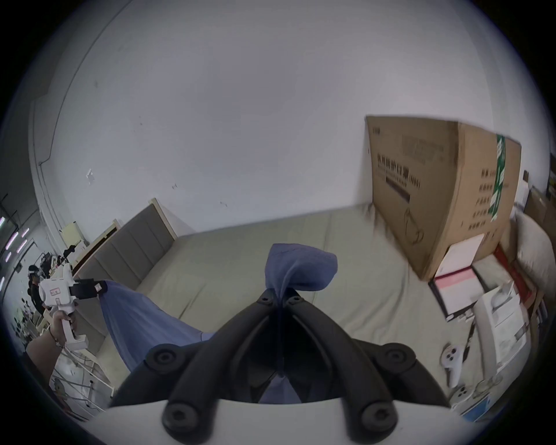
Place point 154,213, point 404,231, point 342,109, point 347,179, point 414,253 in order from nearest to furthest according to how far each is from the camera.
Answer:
point 414,253, point 404,231, point 342,109, point 347,179, point 154,213

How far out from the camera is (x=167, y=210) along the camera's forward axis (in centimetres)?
111.4

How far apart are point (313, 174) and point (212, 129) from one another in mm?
621

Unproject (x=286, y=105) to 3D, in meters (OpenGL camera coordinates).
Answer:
(0.041, 0.587, -0.689)

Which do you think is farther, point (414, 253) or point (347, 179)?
point (347, 179)

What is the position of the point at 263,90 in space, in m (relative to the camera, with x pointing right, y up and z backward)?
(-0.074, 0.667, -0.651)

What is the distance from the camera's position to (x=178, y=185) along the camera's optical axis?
0.99 meters

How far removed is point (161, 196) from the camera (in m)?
1.05

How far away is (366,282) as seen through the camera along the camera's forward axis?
1.591 feet

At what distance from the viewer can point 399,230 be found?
0.58 metres

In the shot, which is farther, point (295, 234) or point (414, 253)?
point (295, 234)

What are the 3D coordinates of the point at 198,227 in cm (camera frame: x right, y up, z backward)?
(-60.6, -3.9, -116.5)

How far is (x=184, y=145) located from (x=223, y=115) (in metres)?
0.32

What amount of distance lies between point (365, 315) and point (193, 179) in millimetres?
1135

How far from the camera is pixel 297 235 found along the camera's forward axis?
82.6cm

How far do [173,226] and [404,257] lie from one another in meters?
1.53

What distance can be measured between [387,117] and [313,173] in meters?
0.49

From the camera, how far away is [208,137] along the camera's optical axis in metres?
0.81

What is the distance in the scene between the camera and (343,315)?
1.364 ft

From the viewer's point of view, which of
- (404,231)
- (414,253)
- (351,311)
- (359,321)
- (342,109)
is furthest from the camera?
(342,109)

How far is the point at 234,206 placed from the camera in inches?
40.66

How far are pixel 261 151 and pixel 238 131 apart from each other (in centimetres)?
17.4

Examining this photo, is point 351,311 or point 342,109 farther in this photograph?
point 342,109
